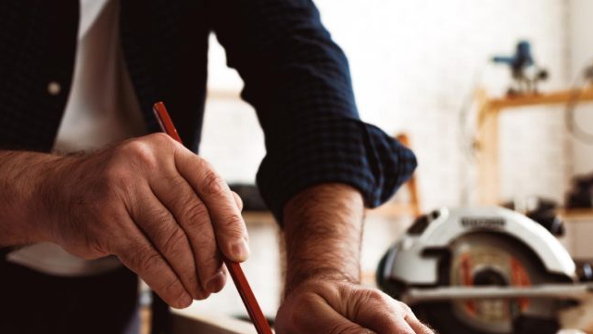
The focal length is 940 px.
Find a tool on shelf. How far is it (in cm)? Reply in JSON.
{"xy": [523, 70], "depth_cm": 305.0}
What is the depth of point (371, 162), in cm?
152.9
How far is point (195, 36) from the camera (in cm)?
163.0
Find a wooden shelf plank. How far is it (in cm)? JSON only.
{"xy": [554, 97], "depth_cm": 296.4}
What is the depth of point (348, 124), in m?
1.511
